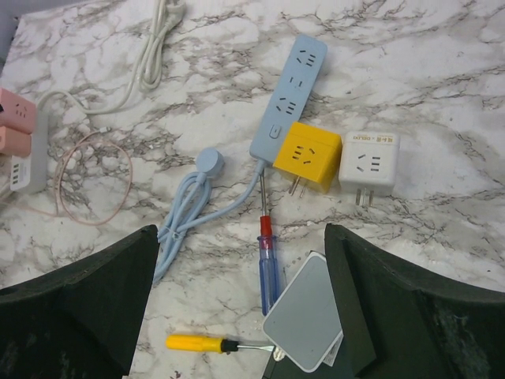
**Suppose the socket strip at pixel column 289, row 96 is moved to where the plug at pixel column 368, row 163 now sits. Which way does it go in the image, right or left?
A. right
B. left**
A

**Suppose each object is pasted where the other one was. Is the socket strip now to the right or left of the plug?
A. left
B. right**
B

